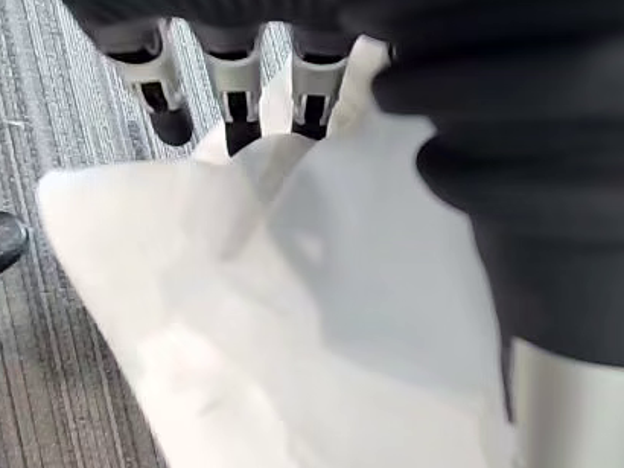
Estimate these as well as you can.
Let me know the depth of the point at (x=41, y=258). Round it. about 49 centimetres
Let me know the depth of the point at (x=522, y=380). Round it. about 6 centimetres
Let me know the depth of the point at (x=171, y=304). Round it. about 17 centimetres
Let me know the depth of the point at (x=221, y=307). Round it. about 17 centimetres
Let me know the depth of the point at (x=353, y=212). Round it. about 15 centimetres
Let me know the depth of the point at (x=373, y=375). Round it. about 15 centimetres
